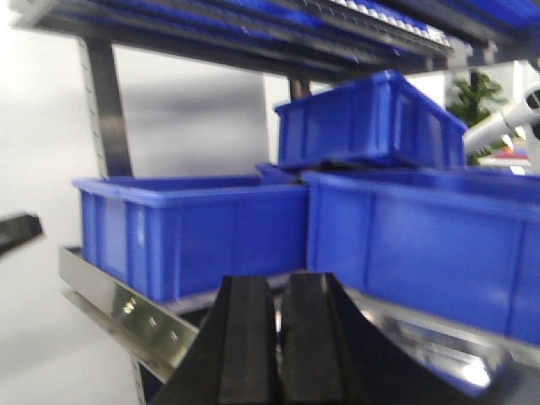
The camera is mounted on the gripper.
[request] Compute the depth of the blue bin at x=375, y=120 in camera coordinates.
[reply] about 88.3 centimeters
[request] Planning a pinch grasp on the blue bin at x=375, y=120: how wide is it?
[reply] about 18.1 centimeters
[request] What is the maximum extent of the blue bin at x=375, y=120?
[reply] about 48.4 centimeters
